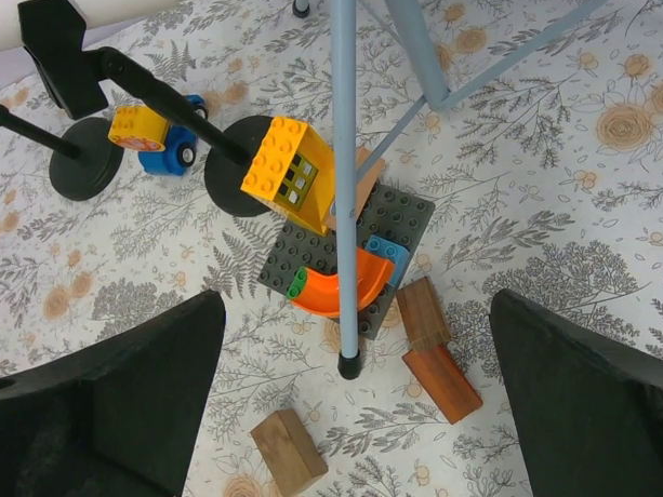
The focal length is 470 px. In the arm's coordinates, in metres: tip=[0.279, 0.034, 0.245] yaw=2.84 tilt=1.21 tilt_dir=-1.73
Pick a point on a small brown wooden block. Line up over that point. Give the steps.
Small brown wooden block: pixel (295, 464)
Going straight down, the gripper lands at: (471, 353)
Error right in the image ≈ -0.135 m
Error up in the image ≈ -0.083 m
Image right, in the arm's axes = (cos(yaw), sin(yaw)) = (cos(2.84), sin(2.84)) = (-0.955, 0.297)
Image up, in the arm's axes = (-sin(yaw), cos(yaw)) = (-0.297, -0.955)
Move = error right · image right + error up · image up = -0.135 · (-0.955, 0.297) + (-0.083) · (-0.297, -0.955) = (0.154, 0.039) m
Goal = tip + move = (0.279, 0.034) + (0.154, 0.039) = (0.433, 0.073) m
Length of the move = √(0.154² + 0.039²) = 0.159 m
Lined up to begin with (within 0.02 m)? 0.159 ≥ 0.02, so no
